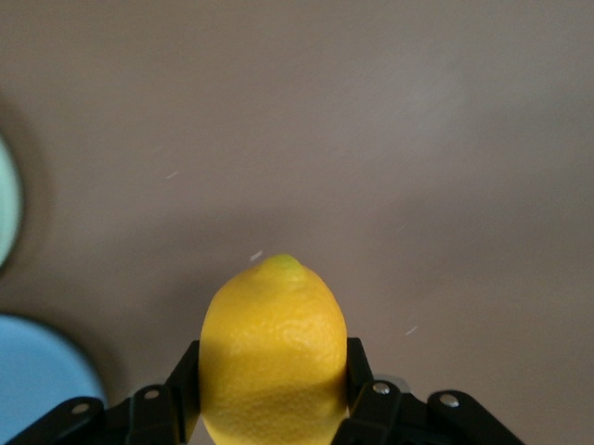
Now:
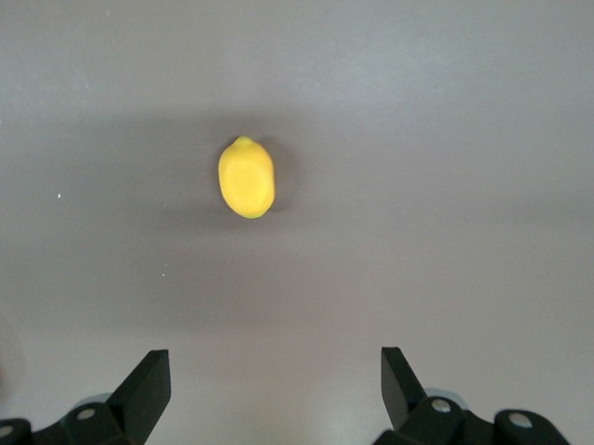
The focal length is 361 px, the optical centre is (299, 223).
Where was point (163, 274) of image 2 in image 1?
[412, 333]
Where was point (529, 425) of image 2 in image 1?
on the gripper
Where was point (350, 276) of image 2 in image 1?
out of view
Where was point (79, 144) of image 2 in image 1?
[277, 181]
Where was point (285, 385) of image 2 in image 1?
out of view
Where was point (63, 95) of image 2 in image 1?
[251, 122]
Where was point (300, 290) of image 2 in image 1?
out of view
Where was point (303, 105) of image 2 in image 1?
[562, 42]
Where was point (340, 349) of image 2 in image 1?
out of view
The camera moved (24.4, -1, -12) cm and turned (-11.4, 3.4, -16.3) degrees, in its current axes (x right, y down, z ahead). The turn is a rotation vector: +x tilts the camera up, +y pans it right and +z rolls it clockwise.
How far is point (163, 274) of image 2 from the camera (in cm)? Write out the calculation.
Match in image 1: (412, 333)
Lens distortion: small
With the camera's turn undone = (412, 333) rotated by (11.4, -3.4, 16.3) degrees = (361, 280)
Parallax in x = 361 - 163 = 198 px
Pixels from centre = 361 - 299 = 62 px
Depth = (focal length * move right - pixels from centre * move ahead) / parallax = (361 * 24.4 - 62 * (-12)) / 198 = (8808.4 - (-744)) / 198 = 9552.4 / 198 = 48.2 cm
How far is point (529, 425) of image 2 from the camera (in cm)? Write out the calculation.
Match in image 1: it moves with the camera, so can't triangulate
Depth: about 9.3 cm
